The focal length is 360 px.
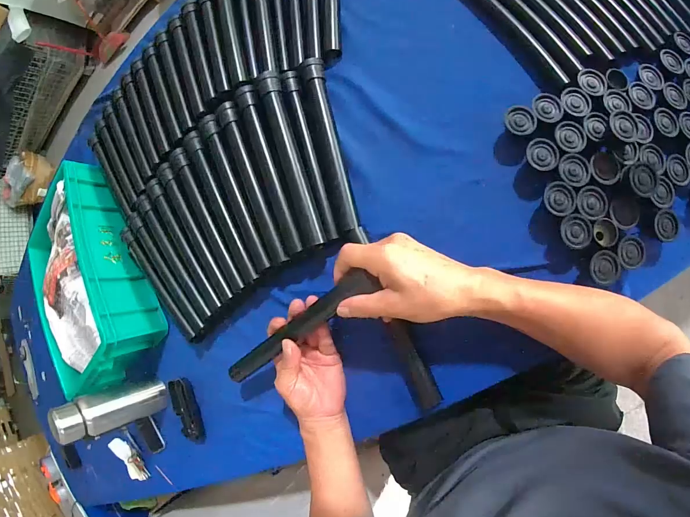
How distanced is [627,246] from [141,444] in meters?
0.90

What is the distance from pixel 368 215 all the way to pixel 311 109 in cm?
16.4

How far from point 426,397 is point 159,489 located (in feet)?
2.30

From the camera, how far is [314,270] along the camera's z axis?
1.427ft

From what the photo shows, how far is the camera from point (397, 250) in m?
0.30

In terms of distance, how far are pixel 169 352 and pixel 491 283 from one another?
0.53m

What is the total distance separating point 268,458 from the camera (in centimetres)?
49.4

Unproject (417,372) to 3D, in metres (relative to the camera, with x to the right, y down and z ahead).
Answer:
(0.081, 0.127, 0.377)

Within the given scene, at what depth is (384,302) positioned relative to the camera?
315mm

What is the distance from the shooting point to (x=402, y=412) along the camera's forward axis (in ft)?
1.32

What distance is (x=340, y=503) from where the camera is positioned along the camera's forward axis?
356 mm

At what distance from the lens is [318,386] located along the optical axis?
1.304 feet

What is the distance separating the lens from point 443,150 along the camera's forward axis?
1.260ft

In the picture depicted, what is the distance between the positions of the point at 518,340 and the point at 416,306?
0.446ft

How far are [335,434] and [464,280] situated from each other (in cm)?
24.2

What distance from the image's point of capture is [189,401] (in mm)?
525

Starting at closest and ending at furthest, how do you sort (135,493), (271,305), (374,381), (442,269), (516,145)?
(442,269) → (516,145) → (374,381) → (271,305) → (135,493)

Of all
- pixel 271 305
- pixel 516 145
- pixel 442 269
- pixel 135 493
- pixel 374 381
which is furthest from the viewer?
pixel 135 493

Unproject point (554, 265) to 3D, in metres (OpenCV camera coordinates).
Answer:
(0.222, 0.002, 0.331)

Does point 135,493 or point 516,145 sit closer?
point 516,145

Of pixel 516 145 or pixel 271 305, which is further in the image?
pixel 271 305

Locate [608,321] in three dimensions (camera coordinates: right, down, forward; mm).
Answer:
(232, 49, 245)
